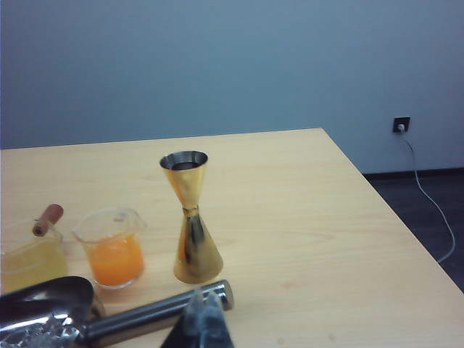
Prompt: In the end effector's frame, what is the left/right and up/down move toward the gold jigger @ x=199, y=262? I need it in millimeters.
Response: left 32, then down 167

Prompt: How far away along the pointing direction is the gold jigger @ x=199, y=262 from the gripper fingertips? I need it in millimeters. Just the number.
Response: 171

